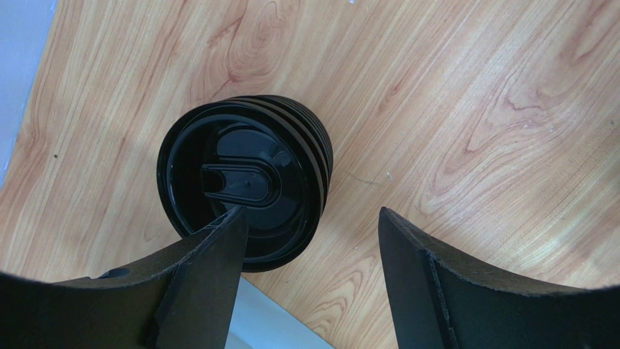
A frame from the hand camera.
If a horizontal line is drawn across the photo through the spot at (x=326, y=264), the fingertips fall above it.
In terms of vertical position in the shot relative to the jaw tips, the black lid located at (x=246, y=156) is further up.
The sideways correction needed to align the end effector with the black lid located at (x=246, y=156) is 4 cm to the left.
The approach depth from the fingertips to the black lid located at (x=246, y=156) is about 3 cm.
